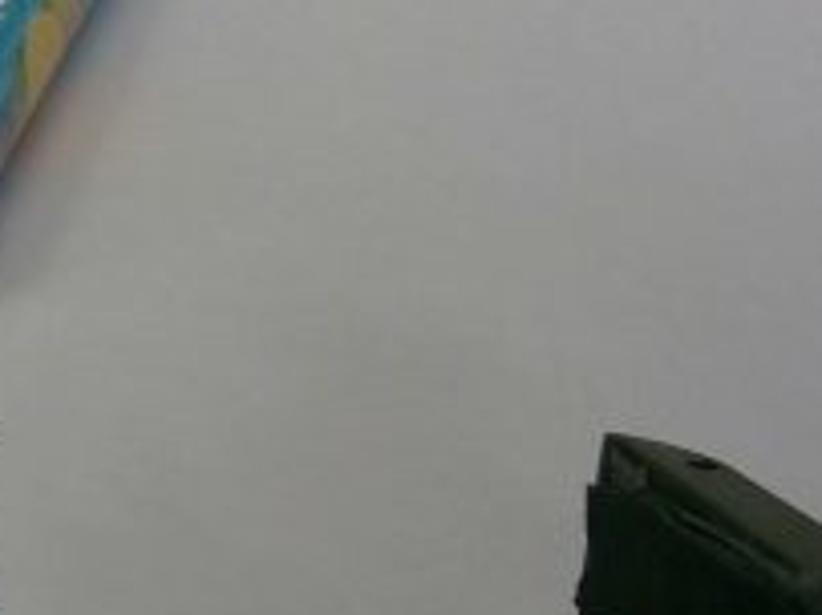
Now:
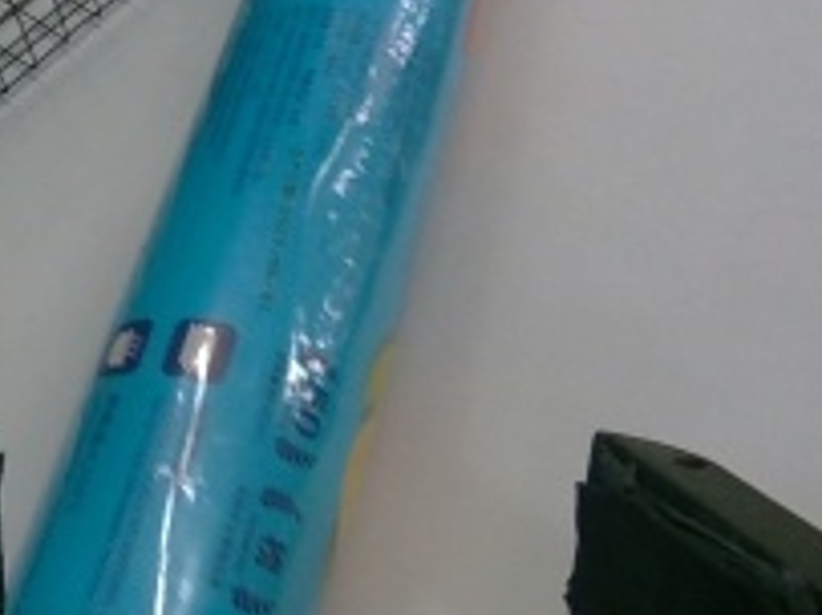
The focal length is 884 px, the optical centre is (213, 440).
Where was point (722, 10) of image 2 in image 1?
out of view
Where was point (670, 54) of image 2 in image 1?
out of view
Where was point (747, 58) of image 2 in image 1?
out of view
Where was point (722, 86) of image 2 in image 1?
out of view
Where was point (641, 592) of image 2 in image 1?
on the gripper
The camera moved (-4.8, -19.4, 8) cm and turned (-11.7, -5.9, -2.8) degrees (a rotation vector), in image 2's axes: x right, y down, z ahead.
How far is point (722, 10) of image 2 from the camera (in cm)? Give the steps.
Match in image 1: out of view, so can't triangulate
Depth: about 24.1 cm
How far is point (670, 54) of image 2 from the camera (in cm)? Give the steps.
Match in image 1: out of view, so can't triangulate
Depth: about 23.9 cm
